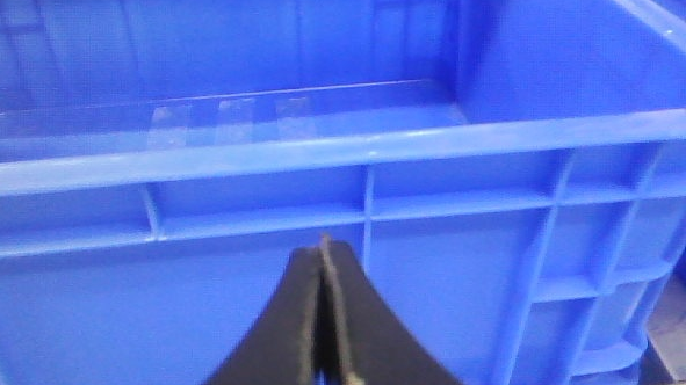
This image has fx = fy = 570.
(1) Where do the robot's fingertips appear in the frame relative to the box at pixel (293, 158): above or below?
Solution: below
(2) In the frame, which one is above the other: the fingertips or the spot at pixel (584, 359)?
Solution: the fingertips
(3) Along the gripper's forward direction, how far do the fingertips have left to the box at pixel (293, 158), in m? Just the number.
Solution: 0.060
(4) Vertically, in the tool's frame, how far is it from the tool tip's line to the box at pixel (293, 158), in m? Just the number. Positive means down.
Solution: -0.003
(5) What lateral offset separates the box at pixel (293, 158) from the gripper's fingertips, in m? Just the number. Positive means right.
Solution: -0.009
